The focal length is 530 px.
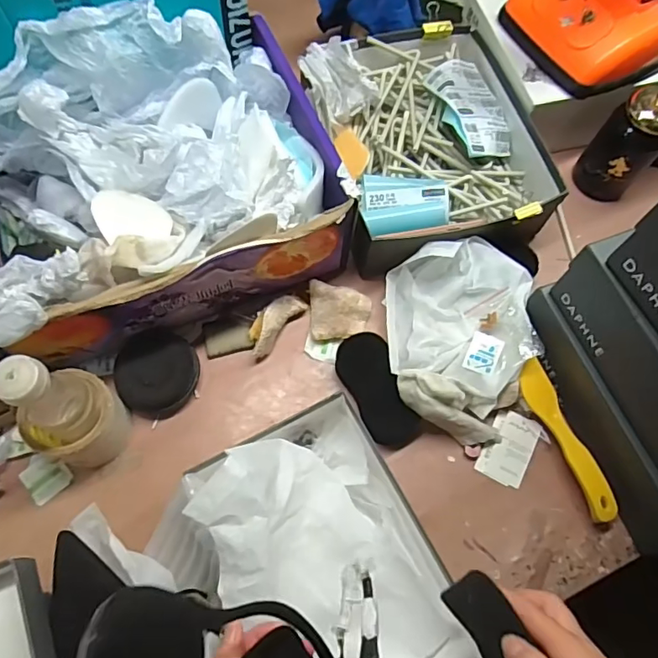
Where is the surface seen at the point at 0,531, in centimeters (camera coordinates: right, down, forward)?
(-34.5, 21.3, 55.2)

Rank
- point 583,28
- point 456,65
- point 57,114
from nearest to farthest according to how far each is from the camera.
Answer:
point 57,114 → point 583,28 → point 456,65

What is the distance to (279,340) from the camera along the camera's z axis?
64.3cm

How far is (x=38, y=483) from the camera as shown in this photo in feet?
1.88

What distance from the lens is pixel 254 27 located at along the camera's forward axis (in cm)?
64.5

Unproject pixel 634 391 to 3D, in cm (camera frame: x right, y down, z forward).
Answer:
(29.5, 6.0, 50.8)

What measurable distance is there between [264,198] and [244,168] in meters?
0.04

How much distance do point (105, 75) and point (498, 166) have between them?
0.50 m

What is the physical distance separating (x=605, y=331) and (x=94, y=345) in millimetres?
542

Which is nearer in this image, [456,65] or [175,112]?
[175,112]

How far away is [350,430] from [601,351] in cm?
26.8

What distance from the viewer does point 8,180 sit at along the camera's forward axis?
2.152 feet

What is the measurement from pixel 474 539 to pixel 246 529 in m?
0.28

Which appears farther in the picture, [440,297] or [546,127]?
[546,127]

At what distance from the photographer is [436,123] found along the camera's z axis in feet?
2.31

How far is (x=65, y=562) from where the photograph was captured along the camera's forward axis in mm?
477

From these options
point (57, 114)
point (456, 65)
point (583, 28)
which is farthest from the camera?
point (456, 65)

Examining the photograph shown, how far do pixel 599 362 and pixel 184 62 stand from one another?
53.7cm

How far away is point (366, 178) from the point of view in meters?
0.65

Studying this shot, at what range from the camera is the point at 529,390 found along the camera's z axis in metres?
0.61

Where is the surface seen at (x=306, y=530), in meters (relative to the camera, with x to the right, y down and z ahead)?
(-0.021, 0.191, 0.498)

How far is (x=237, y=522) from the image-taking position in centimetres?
41.0
